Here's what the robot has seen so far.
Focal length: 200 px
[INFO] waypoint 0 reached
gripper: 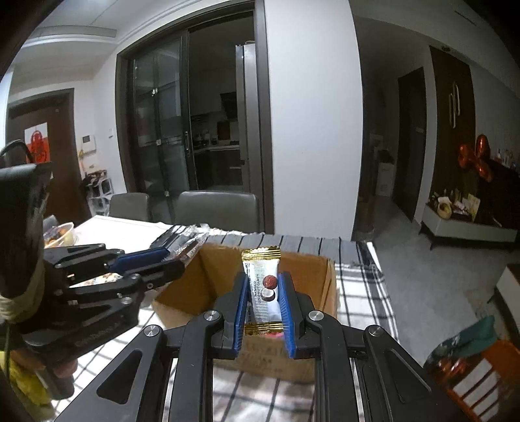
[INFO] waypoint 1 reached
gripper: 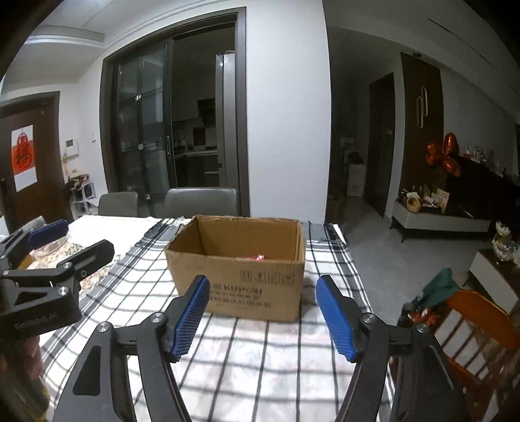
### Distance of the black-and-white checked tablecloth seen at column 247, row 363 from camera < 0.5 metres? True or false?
True.

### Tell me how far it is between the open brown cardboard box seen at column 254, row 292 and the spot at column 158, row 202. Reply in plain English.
They're about 1.84 metres apart.

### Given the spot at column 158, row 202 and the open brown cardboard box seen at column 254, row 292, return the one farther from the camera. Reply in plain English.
The spot at column 158, row 202 is the more distant one.

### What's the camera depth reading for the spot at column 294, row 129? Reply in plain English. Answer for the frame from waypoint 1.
About 1.28 metres.

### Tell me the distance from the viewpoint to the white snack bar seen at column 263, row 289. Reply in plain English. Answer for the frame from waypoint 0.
Estimated at 0.12 metres.

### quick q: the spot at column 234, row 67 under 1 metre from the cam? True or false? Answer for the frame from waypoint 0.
False.

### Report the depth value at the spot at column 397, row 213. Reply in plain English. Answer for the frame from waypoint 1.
It's about 2.04 metres away.

